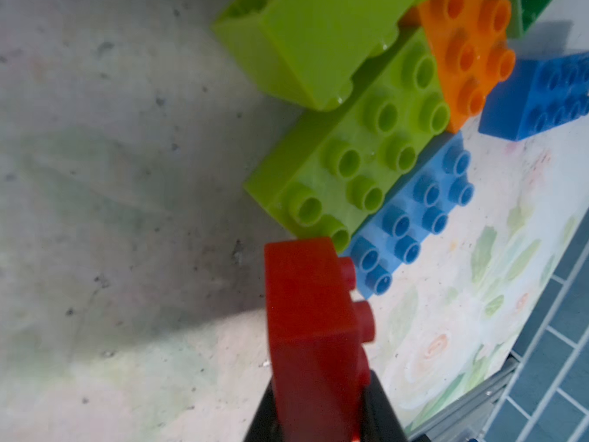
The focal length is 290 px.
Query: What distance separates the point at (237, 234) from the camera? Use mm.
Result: 99 mm
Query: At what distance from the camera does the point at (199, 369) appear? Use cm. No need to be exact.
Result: 12 cm
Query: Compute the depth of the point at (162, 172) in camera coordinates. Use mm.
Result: 81 mm
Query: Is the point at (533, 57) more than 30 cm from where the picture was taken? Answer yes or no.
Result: no
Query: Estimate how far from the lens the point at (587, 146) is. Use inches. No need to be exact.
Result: 9 in
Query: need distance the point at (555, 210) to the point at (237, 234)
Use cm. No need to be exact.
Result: 29 cm
